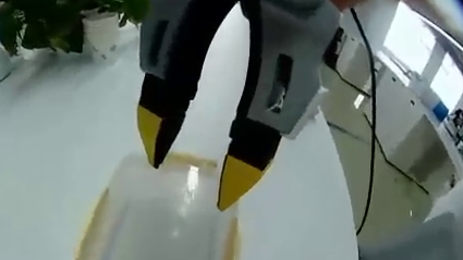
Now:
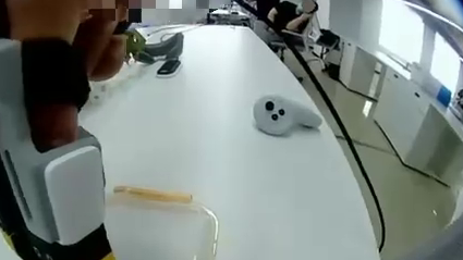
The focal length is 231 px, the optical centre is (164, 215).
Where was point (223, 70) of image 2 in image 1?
[231, 46]
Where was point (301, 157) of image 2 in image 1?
[299, 141]
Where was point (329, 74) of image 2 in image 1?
[326, 61]
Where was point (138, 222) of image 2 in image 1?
[156, 181]
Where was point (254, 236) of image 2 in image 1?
[258, 204]
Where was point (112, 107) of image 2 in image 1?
[122, 67]
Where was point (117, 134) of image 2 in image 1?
[129, 95]
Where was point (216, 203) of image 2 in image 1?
hidden
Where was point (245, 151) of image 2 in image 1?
hidden
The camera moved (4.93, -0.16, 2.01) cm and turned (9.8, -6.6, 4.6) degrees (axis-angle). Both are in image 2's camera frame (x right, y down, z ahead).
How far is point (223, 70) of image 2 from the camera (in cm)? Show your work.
In image 1: (231, 46)
Lens distortion: too large to triangulate
Estimated depth ≈ 50.6 cm
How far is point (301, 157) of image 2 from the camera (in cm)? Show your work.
In image 1: (299, 141)
Lens distortion: too large to triangulate
Estimated depth ≈ 28.8 cm
